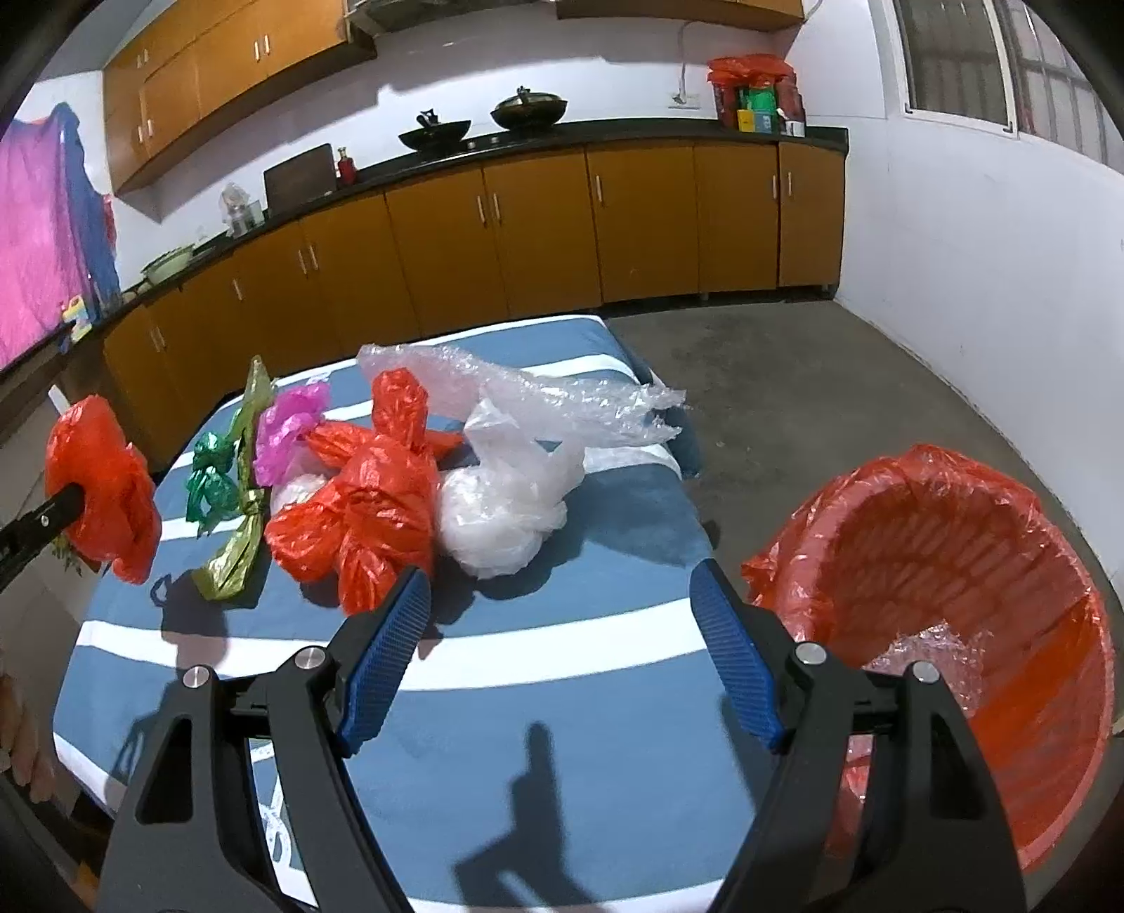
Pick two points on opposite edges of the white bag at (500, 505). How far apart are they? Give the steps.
Actual span ≈ 7.4 cm
Edge pixels: (471, 574), (531, 435)
Span in the image = √((531 − 471)² + (574 − 435)²) = 151 px
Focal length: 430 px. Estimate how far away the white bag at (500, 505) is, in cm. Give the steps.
Depth = focal length × actual span / span in the image = 430 × 7.4 / 151 = 21.1 cm
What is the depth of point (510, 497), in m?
0.21
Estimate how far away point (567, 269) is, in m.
1.58
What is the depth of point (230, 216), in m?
1.45
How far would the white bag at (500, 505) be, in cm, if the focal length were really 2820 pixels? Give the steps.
Depth = focal length × actual span / span in the image = 2820 × 7.4 / 151 = 138.2 cm
